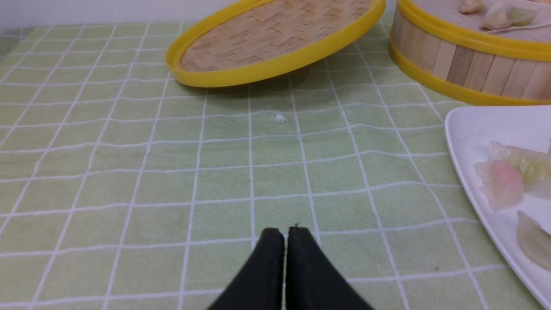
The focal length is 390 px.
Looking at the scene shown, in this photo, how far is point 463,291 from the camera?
9.92 inches

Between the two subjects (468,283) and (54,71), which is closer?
(468,283)

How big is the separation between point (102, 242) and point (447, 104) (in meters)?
0.35

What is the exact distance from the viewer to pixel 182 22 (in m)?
0.58

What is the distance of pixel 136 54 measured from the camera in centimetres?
50.9

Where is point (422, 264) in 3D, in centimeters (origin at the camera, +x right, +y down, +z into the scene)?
(9.9, 7.2, 26.7)

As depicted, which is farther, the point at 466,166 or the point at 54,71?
the point at 54,71

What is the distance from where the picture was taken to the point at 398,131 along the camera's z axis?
37.8cm

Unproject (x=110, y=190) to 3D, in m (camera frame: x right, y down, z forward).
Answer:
(-0.139, 0.026, 0.326)

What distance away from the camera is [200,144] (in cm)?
37.0

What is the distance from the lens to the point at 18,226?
300 millimetres

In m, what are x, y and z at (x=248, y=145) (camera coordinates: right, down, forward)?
(-0.028, -0.013, 0.366)

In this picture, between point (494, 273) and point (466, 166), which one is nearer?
point (494, 273)

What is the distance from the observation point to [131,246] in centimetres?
28.4

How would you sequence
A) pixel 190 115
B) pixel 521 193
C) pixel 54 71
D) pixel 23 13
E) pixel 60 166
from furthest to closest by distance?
pixel 23 13 → pixel 54 71 → pixel 190 115 → pixel 60 166 → pixel 521 193

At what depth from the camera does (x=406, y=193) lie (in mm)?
315

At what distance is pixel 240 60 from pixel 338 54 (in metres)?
0.13

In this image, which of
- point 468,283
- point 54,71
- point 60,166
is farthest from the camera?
point 54,71

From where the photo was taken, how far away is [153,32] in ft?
1.83

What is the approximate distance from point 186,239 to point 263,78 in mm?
164

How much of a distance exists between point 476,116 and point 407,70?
11.8cm

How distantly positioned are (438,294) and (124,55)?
0.45m

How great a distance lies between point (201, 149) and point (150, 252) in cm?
11.5
